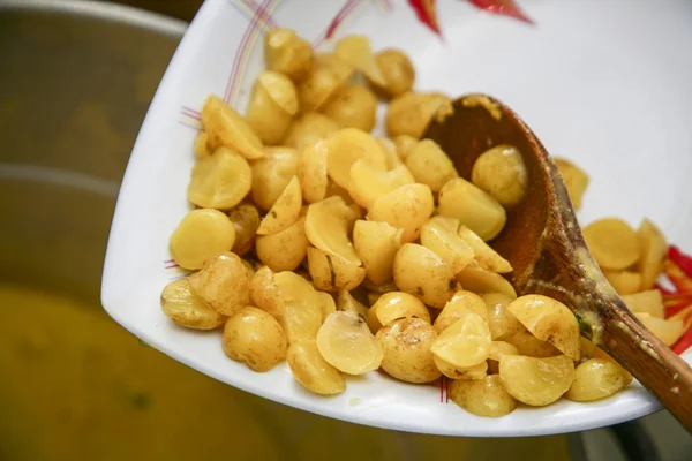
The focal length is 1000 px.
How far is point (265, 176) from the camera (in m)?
0.454
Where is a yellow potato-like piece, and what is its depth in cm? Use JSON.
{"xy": [536, 378], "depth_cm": 40.5}
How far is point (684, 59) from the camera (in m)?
0.533
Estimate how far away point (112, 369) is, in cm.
57.1
